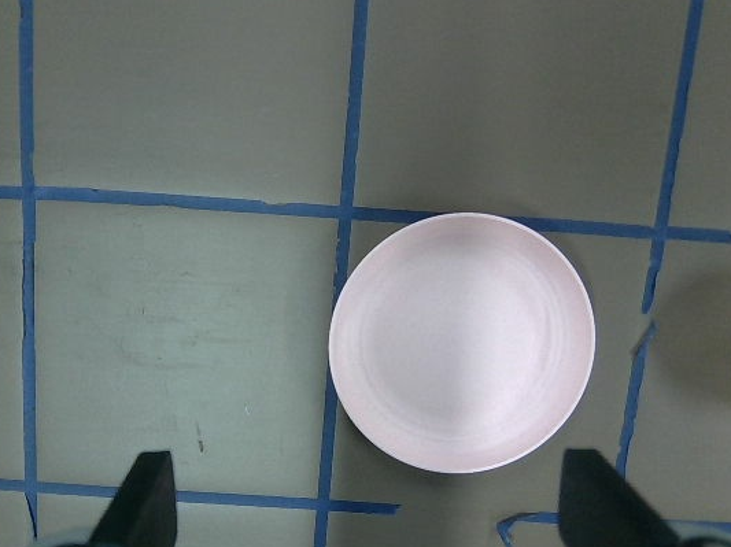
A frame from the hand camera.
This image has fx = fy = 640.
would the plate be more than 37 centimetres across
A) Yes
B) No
B)
